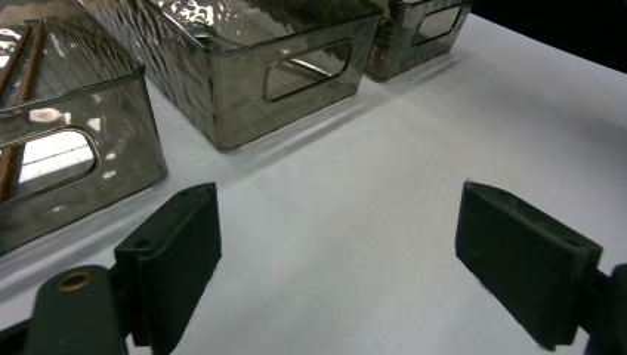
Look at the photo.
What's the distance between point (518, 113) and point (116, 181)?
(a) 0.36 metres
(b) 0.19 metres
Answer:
(a)
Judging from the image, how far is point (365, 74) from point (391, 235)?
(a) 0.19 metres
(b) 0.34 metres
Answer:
(a)
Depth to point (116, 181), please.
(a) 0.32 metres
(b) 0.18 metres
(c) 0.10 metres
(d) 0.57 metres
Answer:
(b)
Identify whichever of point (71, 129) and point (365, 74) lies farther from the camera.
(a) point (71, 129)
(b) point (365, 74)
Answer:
(b)
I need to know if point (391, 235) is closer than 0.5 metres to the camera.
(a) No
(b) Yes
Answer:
(b)
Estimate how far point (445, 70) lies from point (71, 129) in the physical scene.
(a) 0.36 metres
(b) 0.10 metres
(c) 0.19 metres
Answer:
(a)
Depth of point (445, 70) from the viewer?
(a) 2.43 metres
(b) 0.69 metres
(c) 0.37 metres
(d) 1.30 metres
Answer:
(c)
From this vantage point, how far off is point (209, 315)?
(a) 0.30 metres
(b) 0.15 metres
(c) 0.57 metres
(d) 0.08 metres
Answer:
(b)
